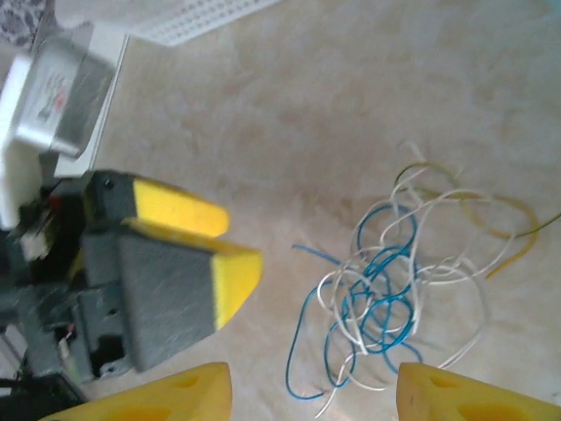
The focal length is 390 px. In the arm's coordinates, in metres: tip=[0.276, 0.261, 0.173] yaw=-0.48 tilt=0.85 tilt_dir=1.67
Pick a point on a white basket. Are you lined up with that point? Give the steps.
White basket: at (166, 21)
Spot straight below the gripper: (457, 348)
Gap right in the picture ≈ -0.227 m
Gap up in the picture ≈ 0.295 m
Picture right, in the arm's axes = (cos(yaw), sin(yaw)) = (cos(-0.48), sin(-0.48)) = (0.887, -0.462)
Picture up, in the arm's axes = (-sin(yaw), cos(yaw)) = (0.462, 0.887)
Move = gap right × picture right + gap up × picture up = -0.227 × (0.887, -0.462) + 0.295 × (0.462, 0.887) = (-0.065, 0.367) m
New position = tip + move = (0.276, 0.261) + (-0.065, 0.367) = (0.211, 0.628) m
Distance to move = √((-0.065)² + 0.367²) = 0.373 m
Lined up (within 0.02 m)? 0.373 ≥ 0.02, so no
